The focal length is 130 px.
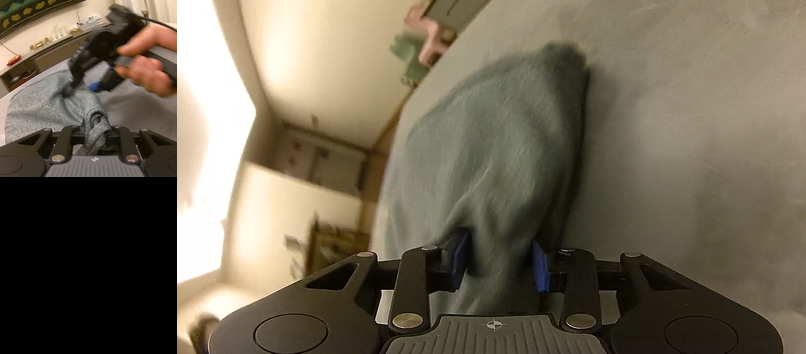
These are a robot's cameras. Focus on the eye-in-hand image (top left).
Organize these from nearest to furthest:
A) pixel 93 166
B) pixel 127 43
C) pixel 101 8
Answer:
pixel 93 166 → pixel 127 43 → pixel 101 8

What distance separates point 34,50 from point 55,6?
66.2 centimetres

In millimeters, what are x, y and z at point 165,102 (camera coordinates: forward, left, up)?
(198, -137, -24)

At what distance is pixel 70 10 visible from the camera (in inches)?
61.26

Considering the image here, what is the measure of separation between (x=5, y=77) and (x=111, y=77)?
1.574 metres

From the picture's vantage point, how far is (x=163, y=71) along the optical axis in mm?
131

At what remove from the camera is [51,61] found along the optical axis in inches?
55.75

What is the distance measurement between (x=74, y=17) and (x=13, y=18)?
0.861 meters

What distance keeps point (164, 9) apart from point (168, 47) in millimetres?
1788

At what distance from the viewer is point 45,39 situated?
1.581 meters

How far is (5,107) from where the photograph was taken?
1.332 feet

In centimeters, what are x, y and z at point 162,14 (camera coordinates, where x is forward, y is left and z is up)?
(131.4, -99.5, 105.2)

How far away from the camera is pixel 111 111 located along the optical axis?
22.9 cm

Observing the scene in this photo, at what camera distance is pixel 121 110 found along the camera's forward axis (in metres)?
0.222

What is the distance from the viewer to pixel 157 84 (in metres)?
0.131

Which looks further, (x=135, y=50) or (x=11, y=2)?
(x=11, y=2)

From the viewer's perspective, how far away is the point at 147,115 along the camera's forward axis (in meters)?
0.191

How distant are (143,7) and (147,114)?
1.864 m

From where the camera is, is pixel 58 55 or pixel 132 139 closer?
pixel 132 139

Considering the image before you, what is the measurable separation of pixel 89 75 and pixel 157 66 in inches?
10.03

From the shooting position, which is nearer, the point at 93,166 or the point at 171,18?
the point at 93,166

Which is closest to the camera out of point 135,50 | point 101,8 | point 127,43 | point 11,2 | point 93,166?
point 93,166

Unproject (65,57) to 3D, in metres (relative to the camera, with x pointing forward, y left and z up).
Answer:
(1.470, 0.277, 0.367)
